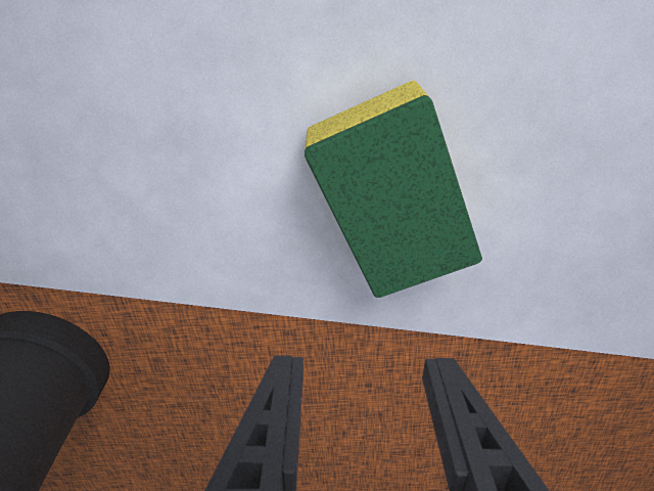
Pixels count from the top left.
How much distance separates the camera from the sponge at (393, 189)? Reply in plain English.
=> The z-distance from the camera to the sponge at (393, 189) is 208 millimetres.
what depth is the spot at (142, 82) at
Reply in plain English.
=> Judging by eye, the spot at (142, 82) is 218 millimetres from the camera.
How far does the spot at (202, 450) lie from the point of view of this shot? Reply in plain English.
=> From where the picture was taken, the spot at (202, 450) is about 377 millimetres away.
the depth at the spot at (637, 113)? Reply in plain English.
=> The camera depth at the spot at (637, 113) is 227 millimetres.
